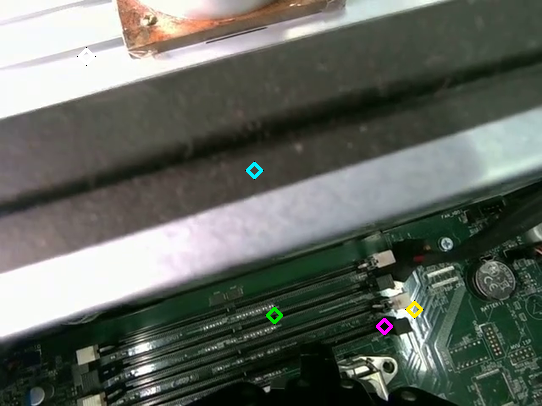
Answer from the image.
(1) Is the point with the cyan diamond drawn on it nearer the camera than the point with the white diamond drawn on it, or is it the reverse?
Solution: The point with the cyan diamond drawn on it.
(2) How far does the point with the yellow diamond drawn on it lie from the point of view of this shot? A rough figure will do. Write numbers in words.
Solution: Seven inches.
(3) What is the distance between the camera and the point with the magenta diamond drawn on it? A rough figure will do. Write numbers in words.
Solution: Six inches.
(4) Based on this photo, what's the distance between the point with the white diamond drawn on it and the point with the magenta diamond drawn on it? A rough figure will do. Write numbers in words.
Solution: Ten inches.
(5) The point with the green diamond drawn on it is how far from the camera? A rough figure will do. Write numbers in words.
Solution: Seven inches.
